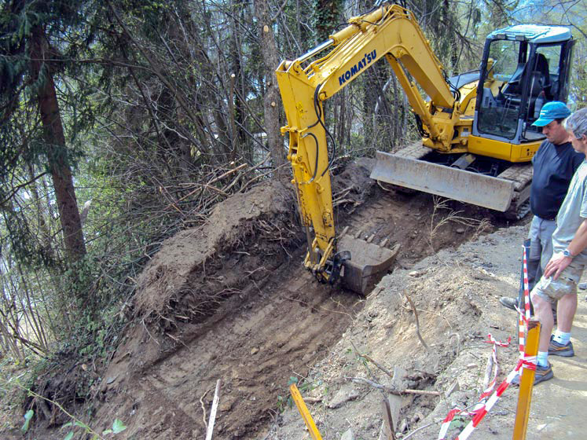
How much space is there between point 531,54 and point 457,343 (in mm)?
4709

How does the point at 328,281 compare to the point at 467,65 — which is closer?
the point at 328,281

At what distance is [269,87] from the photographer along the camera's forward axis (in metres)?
8.09

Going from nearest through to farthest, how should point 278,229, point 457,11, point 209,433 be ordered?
point 209,433 → point 278,229 → point 457,11

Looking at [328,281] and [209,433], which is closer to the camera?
[209,433]

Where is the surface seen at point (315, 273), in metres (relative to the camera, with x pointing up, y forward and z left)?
(-0.69, 6.19, -0.29)

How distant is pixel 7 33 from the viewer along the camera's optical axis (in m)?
6.35

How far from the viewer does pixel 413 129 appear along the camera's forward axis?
1226 cm

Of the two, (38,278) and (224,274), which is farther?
(38,278)

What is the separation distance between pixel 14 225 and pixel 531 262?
24.0 ft

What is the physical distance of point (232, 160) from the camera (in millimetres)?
8258

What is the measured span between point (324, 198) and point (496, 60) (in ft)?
12.8

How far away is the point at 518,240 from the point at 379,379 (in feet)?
11.5

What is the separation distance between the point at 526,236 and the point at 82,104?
7150mm

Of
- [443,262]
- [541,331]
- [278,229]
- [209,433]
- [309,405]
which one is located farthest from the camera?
[278,229]

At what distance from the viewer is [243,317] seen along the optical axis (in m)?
6.50

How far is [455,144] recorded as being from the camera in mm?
8109

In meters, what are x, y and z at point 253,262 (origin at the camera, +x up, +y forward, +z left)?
(-0.63, 6.96, 0.59)

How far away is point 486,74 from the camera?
7.41 metres

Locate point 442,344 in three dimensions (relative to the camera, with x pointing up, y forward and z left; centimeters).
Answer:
(-114, 433, -136)

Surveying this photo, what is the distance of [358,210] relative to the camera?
8195 mm

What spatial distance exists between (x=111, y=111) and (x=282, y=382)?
564 centimetres

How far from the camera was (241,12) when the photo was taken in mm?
9836
